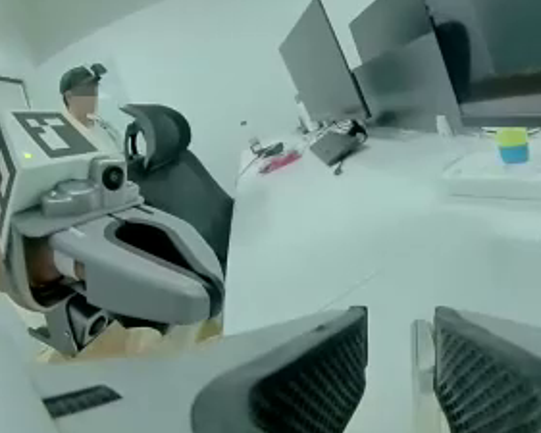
1. Taking the point at (x=405, y=95) as the closer one, how much farther is the point at (x=283, y=122)?
about 233.2cm
2. Let me know the depth of the point at (x=337, y=208).
about 56.0cm
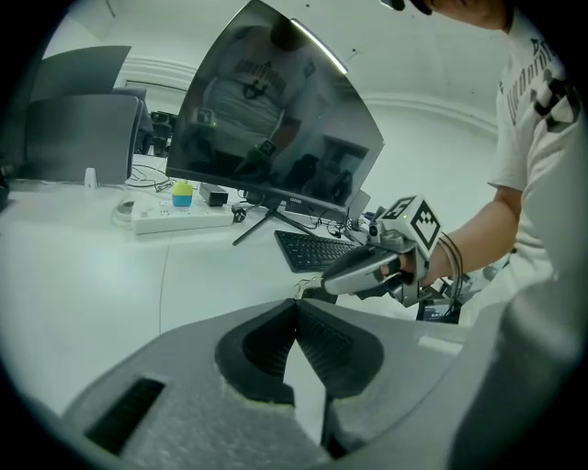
3. Taking the point at (x=207, y=312) as the closer one, how much farther is the dark monitor seen at (x=276, y=128)?
about 9.4cm
4. Let me know the depth of the white power strip seen at (x=179, y=218).
about 22.7cm
